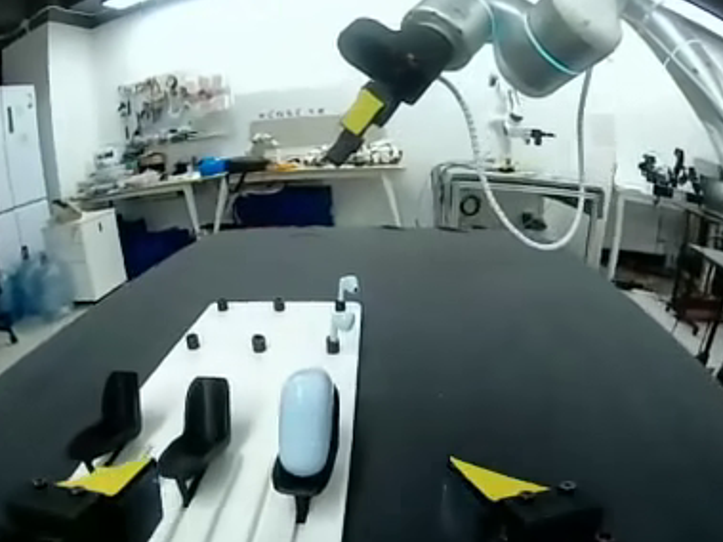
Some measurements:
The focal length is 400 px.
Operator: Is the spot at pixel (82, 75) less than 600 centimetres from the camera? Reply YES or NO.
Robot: YES
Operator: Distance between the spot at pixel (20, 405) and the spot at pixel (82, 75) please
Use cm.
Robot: It's about 410 centimetres.
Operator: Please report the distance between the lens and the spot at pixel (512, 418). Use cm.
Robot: About 25 centimetres from the camera.
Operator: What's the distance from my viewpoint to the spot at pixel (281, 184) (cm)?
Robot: About 288 centimetres from the camera.
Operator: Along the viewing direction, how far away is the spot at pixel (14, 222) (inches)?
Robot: That's 92 inches.
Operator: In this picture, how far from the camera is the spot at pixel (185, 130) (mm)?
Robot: The depth is 3143 millimetres.
